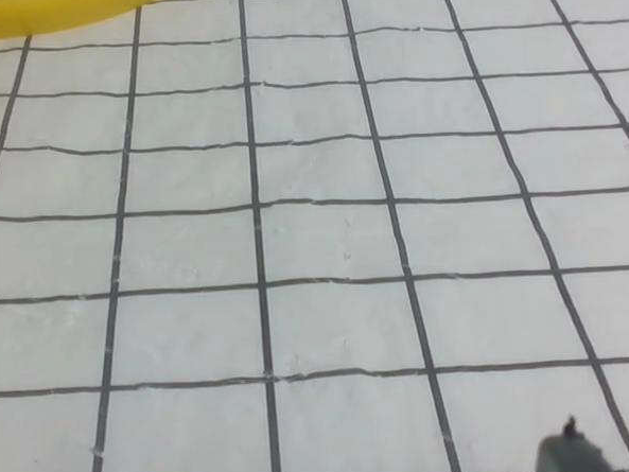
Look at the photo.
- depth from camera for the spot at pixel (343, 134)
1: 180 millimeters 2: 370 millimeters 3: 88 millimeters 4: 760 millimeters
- 2
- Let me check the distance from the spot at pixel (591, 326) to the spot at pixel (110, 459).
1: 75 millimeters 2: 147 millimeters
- 2
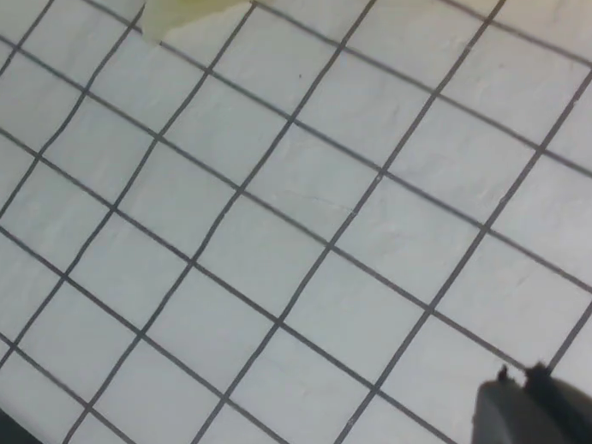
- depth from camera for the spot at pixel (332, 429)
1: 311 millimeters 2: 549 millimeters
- 1
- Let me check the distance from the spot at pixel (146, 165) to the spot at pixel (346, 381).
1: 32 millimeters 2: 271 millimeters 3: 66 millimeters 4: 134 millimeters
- 4
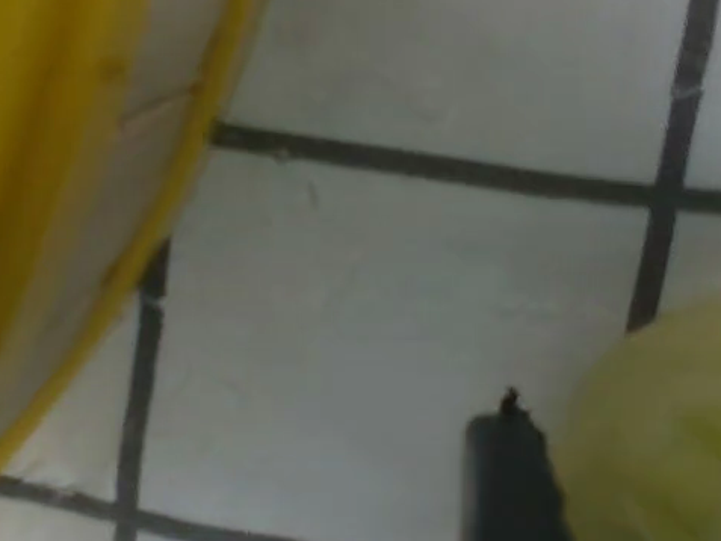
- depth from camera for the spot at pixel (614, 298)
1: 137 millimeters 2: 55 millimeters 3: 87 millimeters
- 1
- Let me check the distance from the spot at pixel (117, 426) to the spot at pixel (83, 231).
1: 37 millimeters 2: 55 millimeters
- 2
